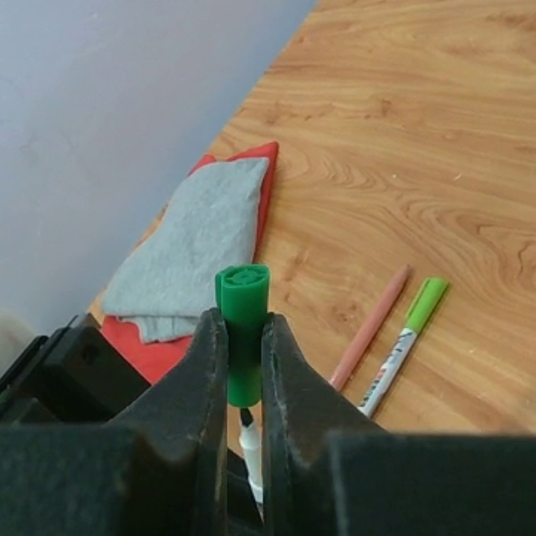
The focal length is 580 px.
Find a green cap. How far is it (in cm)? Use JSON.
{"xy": [242, 288], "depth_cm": 13.1}
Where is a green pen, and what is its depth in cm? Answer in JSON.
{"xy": [429, 296], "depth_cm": 39.1}
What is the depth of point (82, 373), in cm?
20.5
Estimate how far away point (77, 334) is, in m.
0.21
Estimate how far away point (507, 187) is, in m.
0.41
